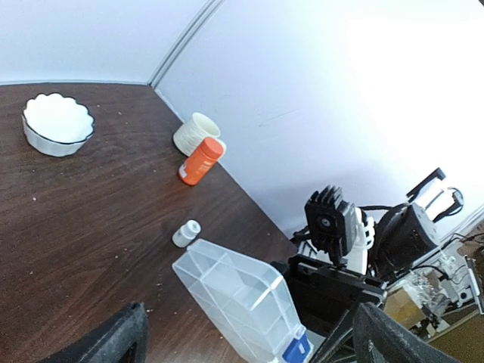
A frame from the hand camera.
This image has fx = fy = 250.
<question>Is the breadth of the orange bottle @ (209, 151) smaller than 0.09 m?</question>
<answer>yes</answer>
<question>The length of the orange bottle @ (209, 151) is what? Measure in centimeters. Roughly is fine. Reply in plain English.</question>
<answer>A ruler laid along the orange bottle @ (209, 151) would read about 12 cm.</answer>
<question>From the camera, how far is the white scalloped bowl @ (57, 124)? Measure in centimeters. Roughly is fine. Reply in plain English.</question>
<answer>In camera coordinates, the white scalloped bowl @ (57, 124) has a depth of 37 cm.</answer>
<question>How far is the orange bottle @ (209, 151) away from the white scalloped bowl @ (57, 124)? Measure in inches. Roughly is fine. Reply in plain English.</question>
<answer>The orange bottle @ (209, 151) and the white scalloped bowl @ (57, 124) are 12 in apart.</answer>
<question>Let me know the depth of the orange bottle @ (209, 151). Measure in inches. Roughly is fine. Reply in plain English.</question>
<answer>The orange bottle @ (209, 151) is at a depth of 20 in.</answer>
